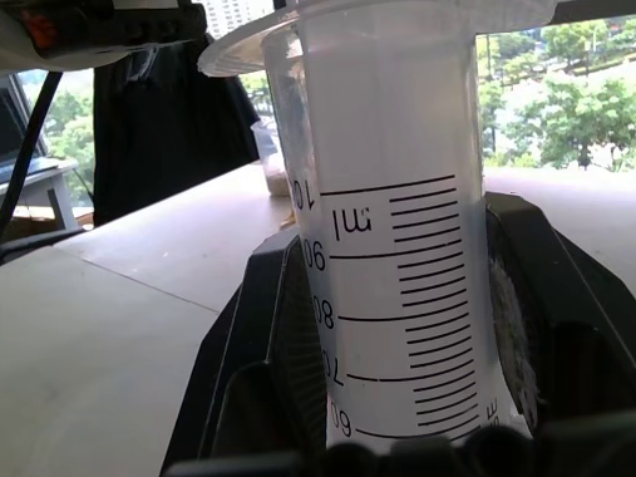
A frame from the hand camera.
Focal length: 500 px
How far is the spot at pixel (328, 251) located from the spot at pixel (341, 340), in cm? 1.6 cm
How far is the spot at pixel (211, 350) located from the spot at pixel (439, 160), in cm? 4.4 cm
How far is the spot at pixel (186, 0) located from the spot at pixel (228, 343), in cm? 10.6 cm
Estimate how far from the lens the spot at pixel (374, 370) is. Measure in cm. 8.4 cm
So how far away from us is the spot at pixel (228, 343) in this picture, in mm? 70 mm
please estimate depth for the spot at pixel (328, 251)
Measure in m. 0.082 m
